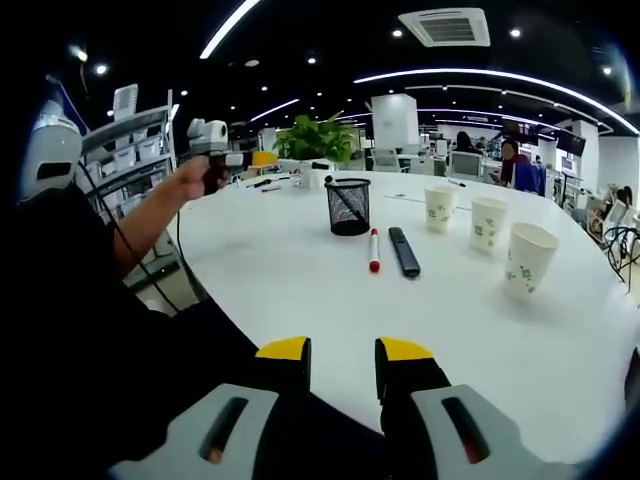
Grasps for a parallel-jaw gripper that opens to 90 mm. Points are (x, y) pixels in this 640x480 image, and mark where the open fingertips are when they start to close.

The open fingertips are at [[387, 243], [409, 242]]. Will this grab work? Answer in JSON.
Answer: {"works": true}

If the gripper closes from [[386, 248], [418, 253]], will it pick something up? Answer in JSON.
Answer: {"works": true}

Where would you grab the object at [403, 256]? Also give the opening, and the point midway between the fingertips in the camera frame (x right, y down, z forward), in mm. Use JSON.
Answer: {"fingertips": [[388, 251], [415, 249]], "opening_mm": 44, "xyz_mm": [104, 10, 325]}

